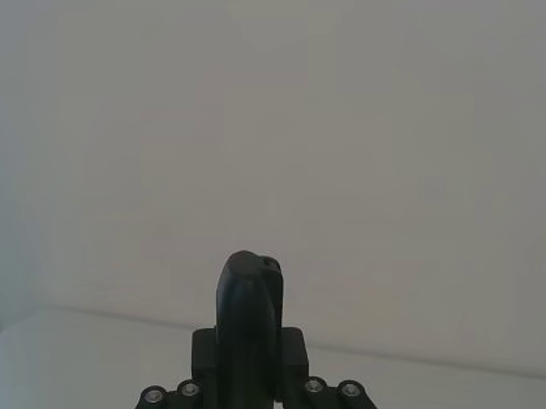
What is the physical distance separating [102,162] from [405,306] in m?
0.427

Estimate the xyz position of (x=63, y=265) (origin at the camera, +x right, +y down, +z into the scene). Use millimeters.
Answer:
(-332, 95, 782)

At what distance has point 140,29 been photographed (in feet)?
1.963

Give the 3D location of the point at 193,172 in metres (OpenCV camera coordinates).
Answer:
(-0.098, -0.039, 0.629)

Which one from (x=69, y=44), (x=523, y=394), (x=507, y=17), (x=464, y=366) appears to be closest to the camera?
(x=507, y=17)

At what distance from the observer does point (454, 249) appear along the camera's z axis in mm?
535

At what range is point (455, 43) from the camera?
0.480 meters

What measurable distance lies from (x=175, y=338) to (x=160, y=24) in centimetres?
40.4

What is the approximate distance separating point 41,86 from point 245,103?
1.019ft

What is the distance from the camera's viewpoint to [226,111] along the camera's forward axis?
0.586 meters

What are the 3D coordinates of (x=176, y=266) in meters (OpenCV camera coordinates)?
(-0.131, 0.084, 0.687)

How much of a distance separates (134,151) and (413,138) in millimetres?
342

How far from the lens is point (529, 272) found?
514mm

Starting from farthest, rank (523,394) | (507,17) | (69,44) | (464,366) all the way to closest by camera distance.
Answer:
(69,44) > (464,366) > (523,394) > (507,17)

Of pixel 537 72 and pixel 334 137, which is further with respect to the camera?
pixel 334 137

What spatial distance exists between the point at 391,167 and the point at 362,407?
417 millimetres

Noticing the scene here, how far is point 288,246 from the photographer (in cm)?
60.9

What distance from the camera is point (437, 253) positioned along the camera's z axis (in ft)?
1.781

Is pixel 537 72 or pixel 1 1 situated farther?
pixel 1 1

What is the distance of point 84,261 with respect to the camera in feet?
2.488

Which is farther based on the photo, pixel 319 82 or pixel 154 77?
pixel 154 77

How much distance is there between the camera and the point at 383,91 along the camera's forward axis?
514mm

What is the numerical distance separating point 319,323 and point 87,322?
375mm
